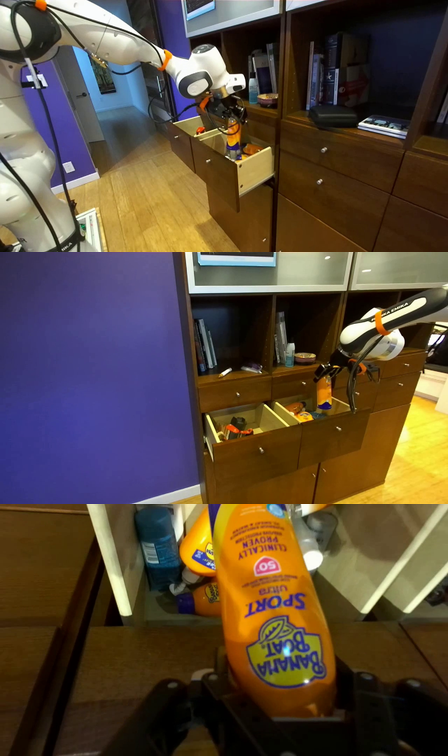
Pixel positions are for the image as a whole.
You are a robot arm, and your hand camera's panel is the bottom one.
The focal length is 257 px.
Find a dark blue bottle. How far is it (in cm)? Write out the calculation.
Position in the image: (159, 545)
Endpoints: (141, 550), (177, 544)
Size in pixels = √((177 - 141)² + (550 - 544)²) = 36 px
True size ≈ 4.8 cm
Distance from the camera = focal length × true size / size in pixels = 257 × 4.8 / 36 = 34.3 cm
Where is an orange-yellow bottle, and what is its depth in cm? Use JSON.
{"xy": [196, 548], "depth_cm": 35.1}
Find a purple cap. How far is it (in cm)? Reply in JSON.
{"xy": [186, 603], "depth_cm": 38.8}
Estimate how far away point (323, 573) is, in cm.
40.2
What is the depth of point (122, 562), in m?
0.241
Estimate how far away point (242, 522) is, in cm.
15.8
